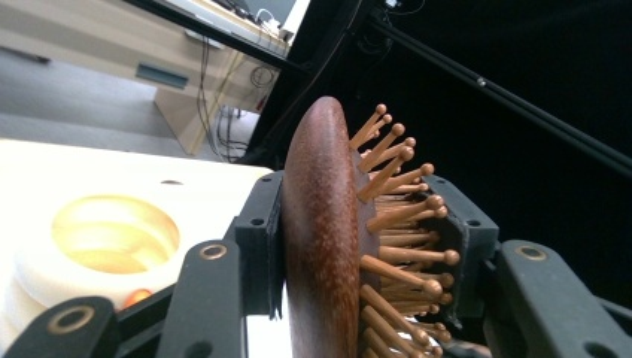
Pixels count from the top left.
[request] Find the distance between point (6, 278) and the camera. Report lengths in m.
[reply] Around 0.246 meters.
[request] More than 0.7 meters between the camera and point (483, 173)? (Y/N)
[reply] Y
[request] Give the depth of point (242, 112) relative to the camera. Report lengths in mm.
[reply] 2061 millimeters from the camera.
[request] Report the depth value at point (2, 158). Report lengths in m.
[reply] 0.341 meters or so.
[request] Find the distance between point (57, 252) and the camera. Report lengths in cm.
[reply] Approximately 17.8 centimeters.
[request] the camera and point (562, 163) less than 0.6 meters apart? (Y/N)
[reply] N
